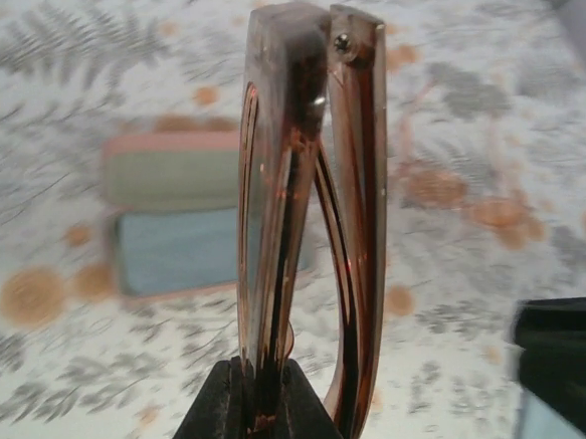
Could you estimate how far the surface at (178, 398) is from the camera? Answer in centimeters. Roughly 29.2 centimeters from the viewpoint.
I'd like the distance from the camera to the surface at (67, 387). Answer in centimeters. That's 26.6 centimeters.
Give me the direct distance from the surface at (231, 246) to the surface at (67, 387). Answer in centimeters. Just about 15.5 centimeters.
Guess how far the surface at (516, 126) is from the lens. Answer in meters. Somewhere near 0.574 meters.
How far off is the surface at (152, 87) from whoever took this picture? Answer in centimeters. Looks like 37.8 centimeters.
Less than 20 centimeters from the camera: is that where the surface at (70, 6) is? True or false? False.
